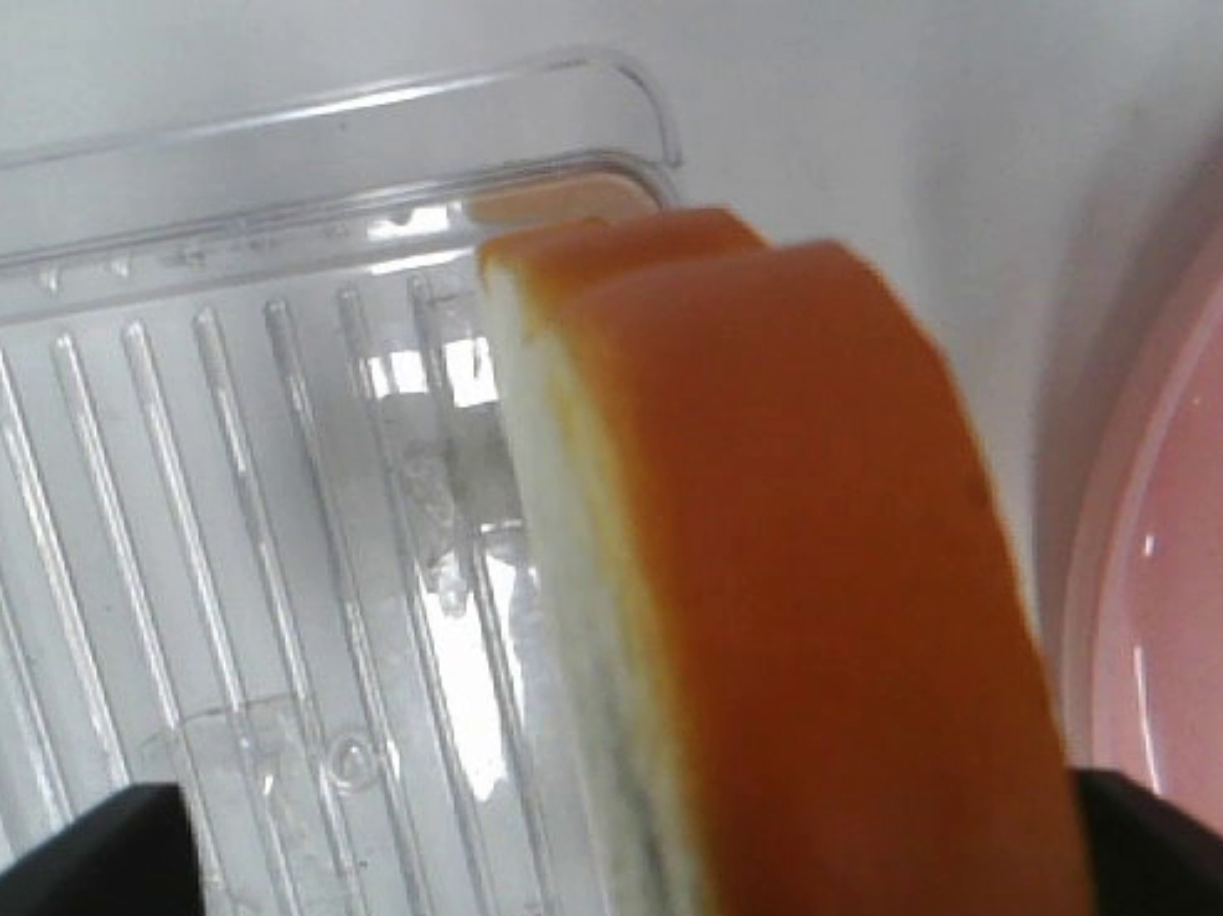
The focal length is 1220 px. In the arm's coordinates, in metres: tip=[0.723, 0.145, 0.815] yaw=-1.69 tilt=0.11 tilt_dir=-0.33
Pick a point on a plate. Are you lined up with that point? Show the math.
Plate: pixel (1214, 495)
Spot straight below the gripper: (597, 603)
Offset right in the picture ≈ 0.096 m
Offset up in the picture ≈ 0.022 m
Picture right, in the arm's axes = (cos(yaw), sin(yaw)) = (cos(-1.69), sin(-1.69)) = (-0.119, -0.993)
Picture up, in the arm's axes = (-sin(yaw), cos(yaw)) = (0.993, -0.119)
Move = offset right × picture right + offset up × picture up = 0.096 × (-0.119, -0.993) + 0.022 × (0.993, -0.119) = (0.010, -0.098) m
Target = tip + move = (0.723, 0.145) + (0.010, -0.098) = (0.733, 0.047) m
Length of the move = √(0.010² + (-0.098)²) = 0.099 m
Lined up (within 0.02 m)? 0.099 ≥ 0.02, so no
